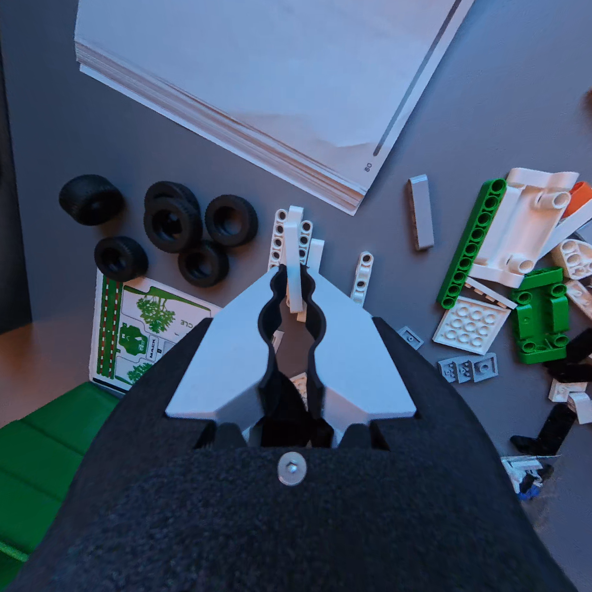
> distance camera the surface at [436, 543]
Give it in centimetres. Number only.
4.1
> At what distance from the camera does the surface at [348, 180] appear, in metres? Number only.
0.135
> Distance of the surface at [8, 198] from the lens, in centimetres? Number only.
16.8
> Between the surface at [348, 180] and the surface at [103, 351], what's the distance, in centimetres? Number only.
23.1
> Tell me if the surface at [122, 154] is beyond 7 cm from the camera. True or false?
True
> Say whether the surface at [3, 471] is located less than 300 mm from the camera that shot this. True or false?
True
